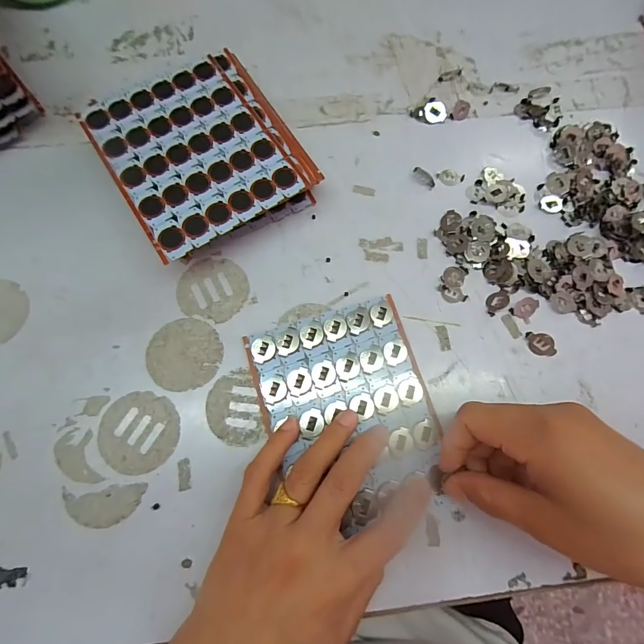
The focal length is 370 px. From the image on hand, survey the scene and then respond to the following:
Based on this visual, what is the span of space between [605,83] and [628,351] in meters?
0.26

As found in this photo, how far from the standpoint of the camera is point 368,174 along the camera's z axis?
320 mm

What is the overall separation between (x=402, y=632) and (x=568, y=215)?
1.174 feet

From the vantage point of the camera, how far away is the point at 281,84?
0.34m

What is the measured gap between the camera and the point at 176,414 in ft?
0.84

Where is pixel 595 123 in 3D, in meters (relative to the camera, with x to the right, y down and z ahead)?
(0.244, -0.177, 0.328)

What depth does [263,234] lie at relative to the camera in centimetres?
30.0

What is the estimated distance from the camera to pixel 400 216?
1.011ft

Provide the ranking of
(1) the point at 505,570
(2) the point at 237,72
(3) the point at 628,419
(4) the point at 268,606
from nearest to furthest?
(4) the point at 268,606, (1) the point at 505,570, (3) the point at 628,419, (2) the point at 237,72

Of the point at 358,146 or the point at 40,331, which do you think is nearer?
the point at 40,331

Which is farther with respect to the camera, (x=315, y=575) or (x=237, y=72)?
(x=237, y=72)

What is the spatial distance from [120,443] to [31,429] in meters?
0.06

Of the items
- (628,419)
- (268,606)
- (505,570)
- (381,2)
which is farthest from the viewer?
(381,2)

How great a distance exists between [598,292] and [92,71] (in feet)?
1.59

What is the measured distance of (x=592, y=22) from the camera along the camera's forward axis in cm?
37.8

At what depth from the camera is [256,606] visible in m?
0.19

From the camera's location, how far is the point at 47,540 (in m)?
0.23

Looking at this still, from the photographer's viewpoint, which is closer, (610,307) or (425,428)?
(425,428)

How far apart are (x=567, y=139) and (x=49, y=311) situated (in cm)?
45.3

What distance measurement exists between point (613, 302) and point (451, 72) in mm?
256

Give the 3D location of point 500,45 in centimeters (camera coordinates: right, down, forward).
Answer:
(17.8, -27.7, 36.8)

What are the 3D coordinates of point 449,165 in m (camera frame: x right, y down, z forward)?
(0.112, -0.139, 0.325)

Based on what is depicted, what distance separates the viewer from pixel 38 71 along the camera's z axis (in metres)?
0.34
